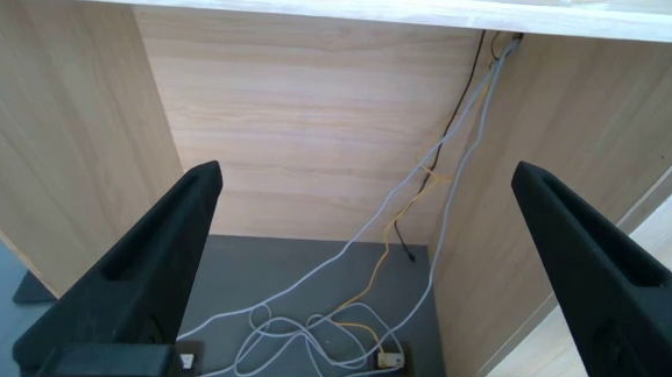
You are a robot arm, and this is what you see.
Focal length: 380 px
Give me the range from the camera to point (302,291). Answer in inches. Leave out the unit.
47.7
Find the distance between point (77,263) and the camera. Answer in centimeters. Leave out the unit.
70.6
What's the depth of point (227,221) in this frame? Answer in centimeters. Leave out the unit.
128.3
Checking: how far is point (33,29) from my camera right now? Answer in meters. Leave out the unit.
0.575
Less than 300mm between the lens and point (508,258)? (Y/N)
N
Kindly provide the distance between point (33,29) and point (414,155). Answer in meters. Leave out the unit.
0.817
